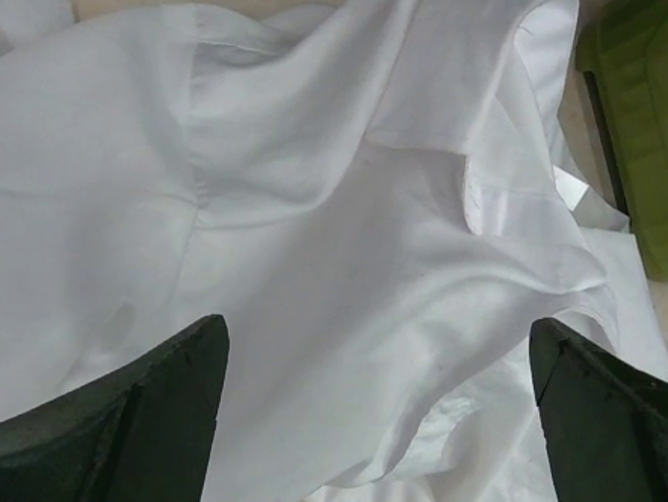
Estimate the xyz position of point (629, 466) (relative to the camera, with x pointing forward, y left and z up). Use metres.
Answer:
(0.086, -0.045, -0.033)

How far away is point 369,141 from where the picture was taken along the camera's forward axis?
0.239 m

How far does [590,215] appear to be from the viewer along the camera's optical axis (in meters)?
0.400

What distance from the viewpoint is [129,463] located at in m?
0.094

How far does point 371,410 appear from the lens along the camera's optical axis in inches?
8.47

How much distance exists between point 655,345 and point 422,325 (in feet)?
0.721

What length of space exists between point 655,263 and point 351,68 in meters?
0.315

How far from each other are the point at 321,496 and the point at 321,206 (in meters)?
0.151

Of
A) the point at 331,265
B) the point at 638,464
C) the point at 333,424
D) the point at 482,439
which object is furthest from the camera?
the point at 482,439

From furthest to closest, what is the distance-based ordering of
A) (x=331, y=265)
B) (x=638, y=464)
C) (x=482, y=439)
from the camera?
(x=482, y=439), (x=331, y=265), (x=638, y=464)

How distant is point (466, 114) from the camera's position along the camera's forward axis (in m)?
0.215

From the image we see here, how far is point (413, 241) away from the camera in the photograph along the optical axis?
0.221 metres

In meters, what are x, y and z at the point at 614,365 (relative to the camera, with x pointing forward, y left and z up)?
(0.105, -0.052, -0.021)

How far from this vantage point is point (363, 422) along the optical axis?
214mm

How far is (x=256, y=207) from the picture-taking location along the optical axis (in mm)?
242

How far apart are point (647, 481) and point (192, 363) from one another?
0.087 m

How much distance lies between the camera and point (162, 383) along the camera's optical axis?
108 mm

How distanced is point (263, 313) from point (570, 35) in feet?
0.615

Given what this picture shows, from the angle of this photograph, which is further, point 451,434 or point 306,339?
point 451,434

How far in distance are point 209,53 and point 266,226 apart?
7.8 cm

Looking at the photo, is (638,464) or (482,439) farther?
(482,439)

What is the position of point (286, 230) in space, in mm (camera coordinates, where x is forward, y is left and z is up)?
(246, 19, 8)
